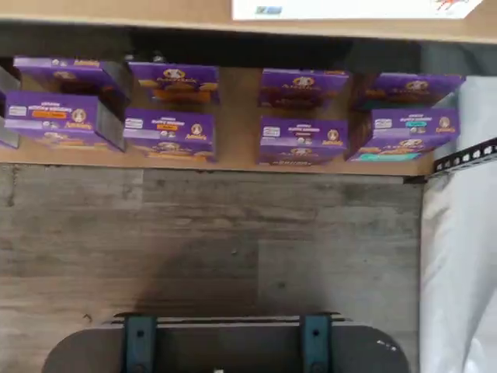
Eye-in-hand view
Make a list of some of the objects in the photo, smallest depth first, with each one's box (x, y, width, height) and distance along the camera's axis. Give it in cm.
1. purple snack box: [5, 91, 120, 60]; 72.7 cm
2. purple snack box: [124, 108, 91, 54]; 73.3 cm
3. purple snack box: [259, 117, 88, 49]; 73.9 cm
4. purple snack box: [349, 108, 111, 54]; 74.7 cm
5. black perforated metal bracket: [429, 138, 68, 39]; 75.2 cm
6. purple snack box: [14, 57, 119, 58]; 80.4 cm
7. purple snack box: [129, 62, 90, 41]; 81.7 cm
8. purple snack box: [259, 68, 90, 42]; 82.3 cm
9. purple snack box: [353, 73, 112, 37]; 83.5 cm
10. white plastic sheet: [420, 78, 77, 295]; 95.3 cm

